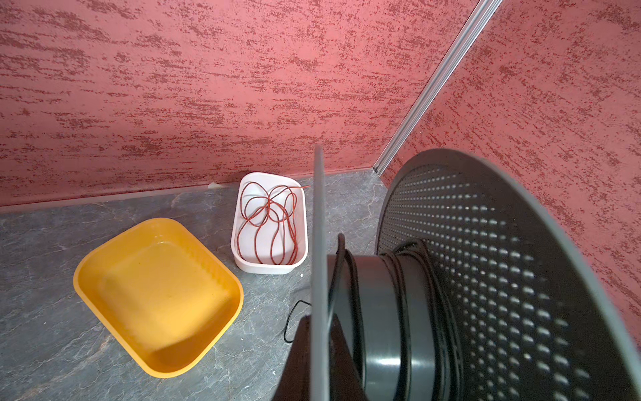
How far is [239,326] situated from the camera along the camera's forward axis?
43.1cm

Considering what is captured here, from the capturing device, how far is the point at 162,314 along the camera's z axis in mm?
401

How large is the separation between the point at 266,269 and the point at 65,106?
1.376 ft

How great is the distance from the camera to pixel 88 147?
1.385 ft

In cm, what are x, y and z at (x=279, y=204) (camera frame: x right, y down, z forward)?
(-10.7, 1.5, 62.8)

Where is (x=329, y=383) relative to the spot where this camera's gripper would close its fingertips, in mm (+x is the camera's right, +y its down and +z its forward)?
(4, -3, -31)

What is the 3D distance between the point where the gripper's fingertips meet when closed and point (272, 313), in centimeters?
41.8

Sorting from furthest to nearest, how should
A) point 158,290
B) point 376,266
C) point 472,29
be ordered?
point 472,29, point 158,290, point 376,266

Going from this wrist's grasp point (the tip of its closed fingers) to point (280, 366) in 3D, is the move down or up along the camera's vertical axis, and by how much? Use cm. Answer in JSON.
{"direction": "down", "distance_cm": 23.7}

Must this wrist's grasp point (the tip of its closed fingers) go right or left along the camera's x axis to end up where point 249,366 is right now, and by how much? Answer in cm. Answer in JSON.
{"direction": "left", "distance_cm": 12.1}

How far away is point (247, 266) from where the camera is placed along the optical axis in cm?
44.9

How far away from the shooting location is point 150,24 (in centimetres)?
33.0

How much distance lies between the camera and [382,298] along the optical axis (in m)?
0.106

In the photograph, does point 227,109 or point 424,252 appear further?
point 227,109

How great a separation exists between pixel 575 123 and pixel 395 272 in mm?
657

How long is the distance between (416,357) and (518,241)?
0.061m

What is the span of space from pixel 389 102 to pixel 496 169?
68.5 centimetres

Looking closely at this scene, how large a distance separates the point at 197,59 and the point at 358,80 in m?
0.365

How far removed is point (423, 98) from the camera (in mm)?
736

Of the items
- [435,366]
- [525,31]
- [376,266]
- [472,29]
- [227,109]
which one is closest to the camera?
[435,366]

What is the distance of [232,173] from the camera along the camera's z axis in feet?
2.056

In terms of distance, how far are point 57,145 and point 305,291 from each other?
53.1cm

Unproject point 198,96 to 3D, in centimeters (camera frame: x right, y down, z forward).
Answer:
(-23.0, -18.5, 43.4)

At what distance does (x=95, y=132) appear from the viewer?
1.333ft

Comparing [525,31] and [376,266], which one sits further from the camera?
[525,31]

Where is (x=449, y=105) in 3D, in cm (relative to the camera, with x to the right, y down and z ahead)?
(40.4, -26.9, 69.1)

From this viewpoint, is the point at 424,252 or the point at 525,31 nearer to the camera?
the point at 424,252
